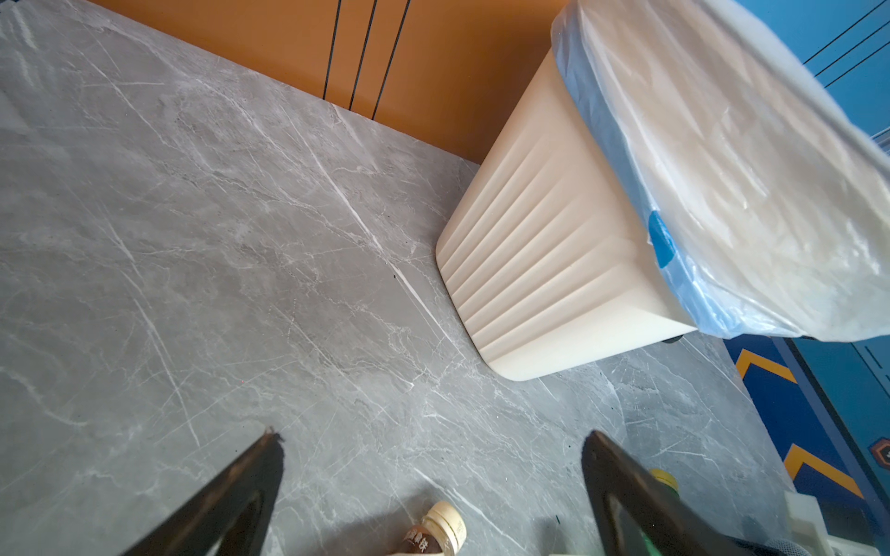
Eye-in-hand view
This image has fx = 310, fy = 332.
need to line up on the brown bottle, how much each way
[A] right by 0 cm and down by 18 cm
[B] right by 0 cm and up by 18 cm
[A] right by 0 cm and down by 18 cm

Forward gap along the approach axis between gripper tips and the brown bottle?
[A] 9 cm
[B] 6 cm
[B] 6 cm

